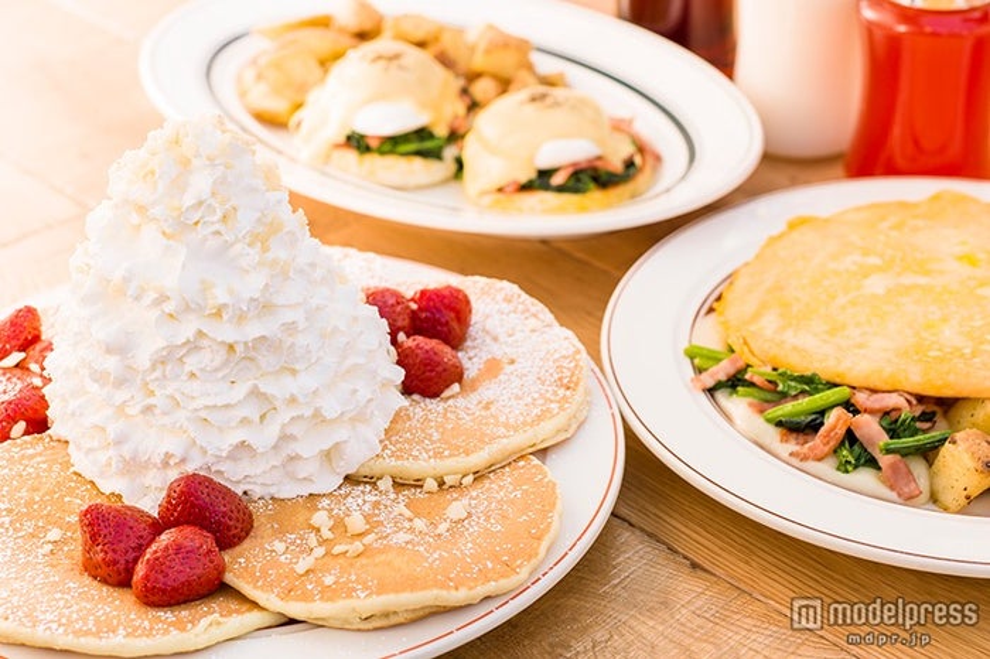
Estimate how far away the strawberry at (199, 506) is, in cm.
81.6
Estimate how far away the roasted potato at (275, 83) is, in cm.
113.1
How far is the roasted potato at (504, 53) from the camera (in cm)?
114.2
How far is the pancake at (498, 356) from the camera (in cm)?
88.5
